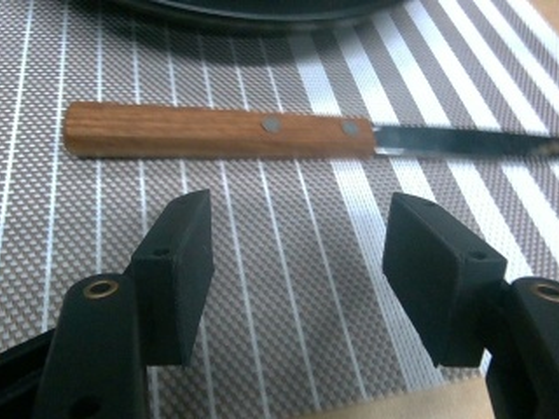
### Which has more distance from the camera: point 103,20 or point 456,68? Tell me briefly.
Looks like point 456,68.

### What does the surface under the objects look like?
It is a grey woven mat with white stripes.

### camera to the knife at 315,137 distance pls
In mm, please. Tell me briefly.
126 millimetres from the camera.

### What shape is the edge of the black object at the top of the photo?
Its visible edge is curved, like part of a circle.

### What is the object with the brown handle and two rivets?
A knife

